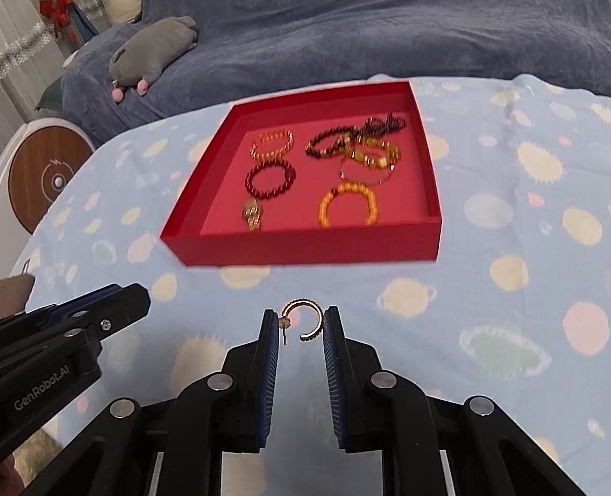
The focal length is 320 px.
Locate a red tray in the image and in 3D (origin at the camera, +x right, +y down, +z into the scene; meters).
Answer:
(300,248), at (-0.004, 0.000, 0.255)

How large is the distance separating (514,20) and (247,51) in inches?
35.05

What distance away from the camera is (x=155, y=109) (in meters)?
0.977

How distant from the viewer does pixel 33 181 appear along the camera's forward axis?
0.824 m

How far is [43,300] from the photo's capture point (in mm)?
346

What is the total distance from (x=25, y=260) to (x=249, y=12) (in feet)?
4.036

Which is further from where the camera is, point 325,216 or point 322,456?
point 325,216

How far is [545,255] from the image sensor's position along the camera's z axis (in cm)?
21.6

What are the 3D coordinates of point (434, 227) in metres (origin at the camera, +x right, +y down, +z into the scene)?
(0.091, -0.014, 0.213)

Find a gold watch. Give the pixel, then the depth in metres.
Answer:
(252, 213), 0.321 metres

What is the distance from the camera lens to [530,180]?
10.43 inches

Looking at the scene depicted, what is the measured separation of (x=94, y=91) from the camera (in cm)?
95.9

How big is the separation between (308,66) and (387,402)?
3.052 ft

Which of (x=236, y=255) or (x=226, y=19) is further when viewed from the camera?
(x=226, y=19)

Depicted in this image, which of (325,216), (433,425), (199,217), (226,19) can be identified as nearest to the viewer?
(433,425)

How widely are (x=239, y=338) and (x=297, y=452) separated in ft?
0.335

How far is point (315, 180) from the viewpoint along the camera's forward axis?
34.2cm

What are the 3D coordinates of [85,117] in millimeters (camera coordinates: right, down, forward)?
(-903, -532, 1013)

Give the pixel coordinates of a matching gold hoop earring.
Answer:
(306, 307)

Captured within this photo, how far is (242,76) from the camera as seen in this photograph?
87.3 cm
